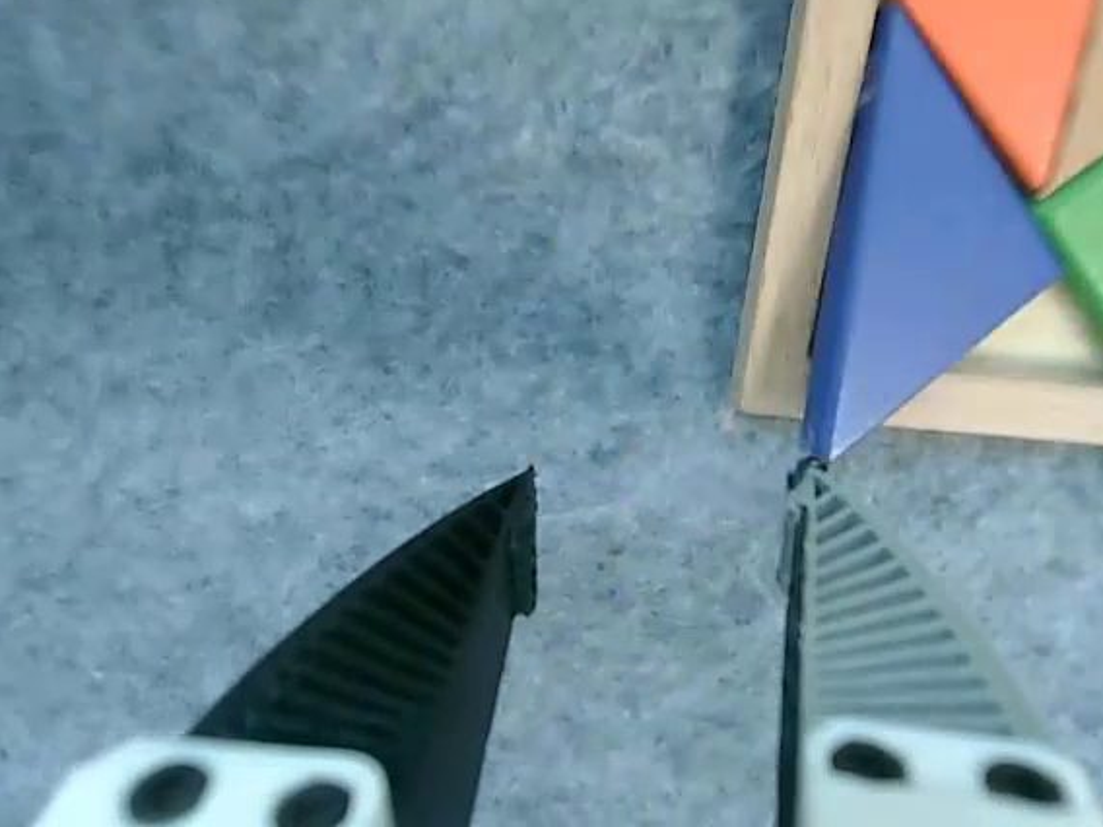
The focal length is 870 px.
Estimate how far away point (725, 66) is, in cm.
13.0
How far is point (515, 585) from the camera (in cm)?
11.9
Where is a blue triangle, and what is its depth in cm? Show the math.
Pixel: (940, 253)
Endpoints: (833, 226), (1059, 273)
Span in pixels = √((1059 − 833)² + (273 − 226)²) = 231 px
Actual span ≈ 3.4 cm
Depth = focal length × actual span ÷ span in pixels = 870 × 3.4 ÷ 231 = 12.8 cm
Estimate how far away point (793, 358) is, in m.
0.14
